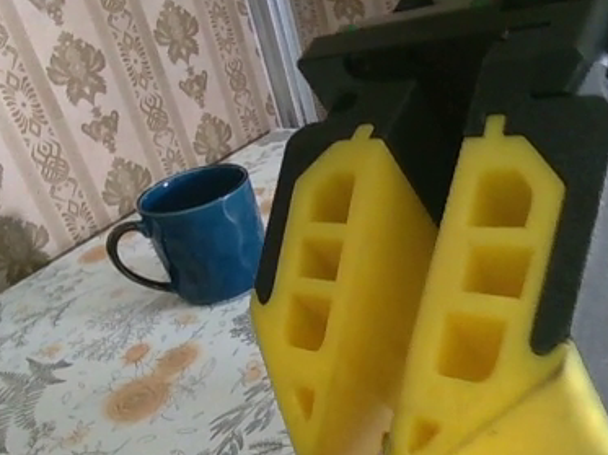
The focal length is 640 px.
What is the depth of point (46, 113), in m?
0.631
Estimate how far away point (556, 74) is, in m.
0.101
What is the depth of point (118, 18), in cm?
68.2
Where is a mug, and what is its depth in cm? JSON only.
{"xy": [193, 232], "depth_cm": 46.2}
